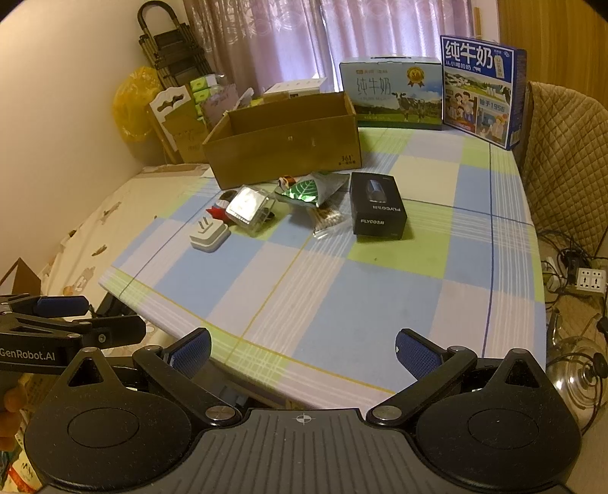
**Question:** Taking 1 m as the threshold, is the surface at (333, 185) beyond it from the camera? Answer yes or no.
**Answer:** no

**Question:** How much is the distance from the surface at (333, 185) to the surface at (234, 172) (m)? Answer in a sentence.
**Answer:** The surface at (333, 185) and the surface at (234, 172) are 0.237 m apart.

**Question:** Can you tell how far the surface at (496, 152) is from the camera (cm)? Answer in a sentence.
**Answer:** The estimated depth of the surface at (496, 152) from the camera is 54.4 cm.

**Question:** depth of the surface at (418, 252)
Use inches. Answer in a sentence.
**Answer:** The distance from the camera to the surface at (418, 252) is 15.6 in.

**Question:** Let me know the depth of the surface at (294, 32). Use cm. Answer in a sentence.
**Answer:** The surface at (294, 32) appears at a camera distance of 131.0 cm.

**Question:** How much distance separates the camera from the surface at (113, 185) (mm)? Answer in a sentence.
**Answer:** The distance between the lens and the surface at (113, 185) is 1505 mm.

